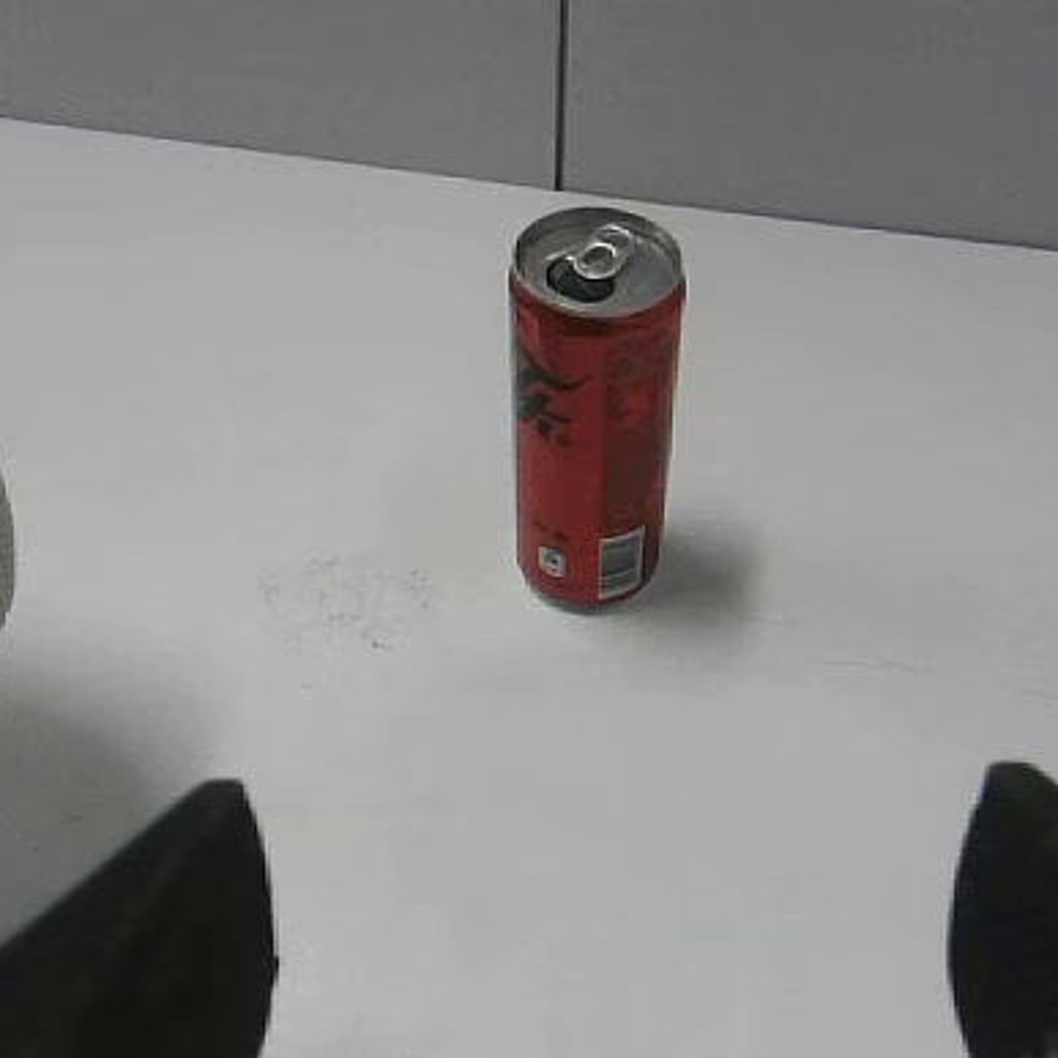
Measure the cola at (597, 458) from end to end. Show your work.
Real span ≈ 14.4 cm
Opposite edges: (597, 209), (597, 611)
Span in pixels = 611 - 209 = 402 px
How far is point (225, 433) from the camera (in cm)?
55.4
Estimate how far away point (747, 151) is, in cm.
64.3
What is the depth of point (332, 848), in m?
0.432
